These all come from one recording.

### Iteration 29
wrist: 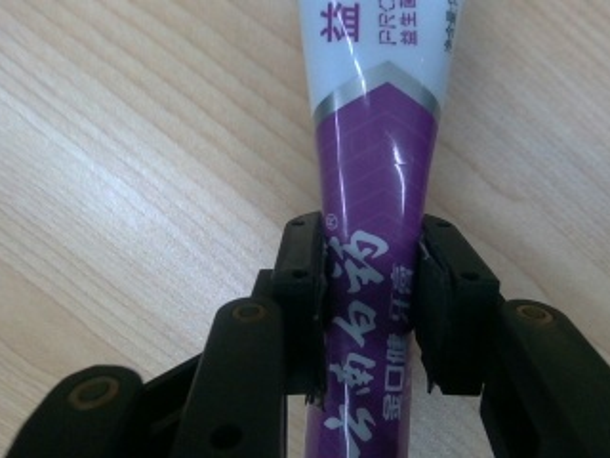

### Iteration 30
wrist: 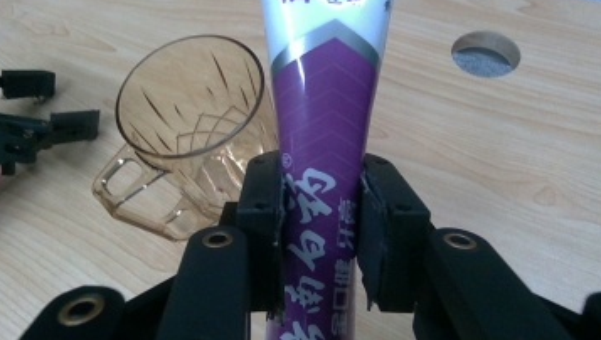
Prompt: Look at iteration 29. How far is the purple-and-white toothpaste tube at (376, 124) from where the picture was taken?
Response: 81 mm

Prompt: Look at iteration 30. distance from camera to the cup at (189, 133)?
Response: 249 mm

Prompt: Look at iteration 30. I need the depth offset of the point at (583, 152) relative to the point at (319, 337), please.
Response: 158 mm

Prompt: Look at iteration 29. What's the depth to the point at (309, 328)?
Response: 77 mm

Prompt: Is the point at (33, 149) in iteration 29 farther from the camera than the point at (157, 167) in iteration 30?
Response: Nope

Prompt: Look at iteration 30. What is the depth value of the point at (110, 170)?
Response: 179 mm

